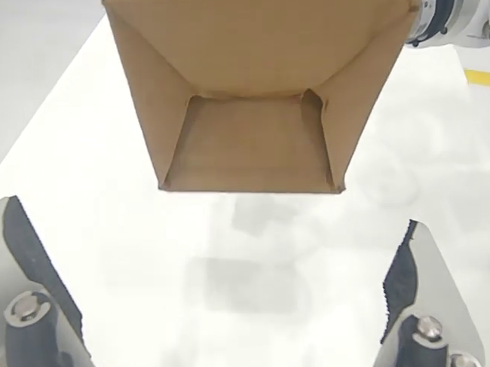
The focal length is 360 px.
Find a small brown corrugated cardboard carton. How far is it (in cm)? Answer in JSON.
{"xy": [261, 21], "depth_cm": 9.1}
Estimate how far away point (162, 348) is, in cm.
31.1
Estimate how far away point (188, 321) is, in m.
0.325
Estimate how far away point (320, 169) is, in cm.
14.4
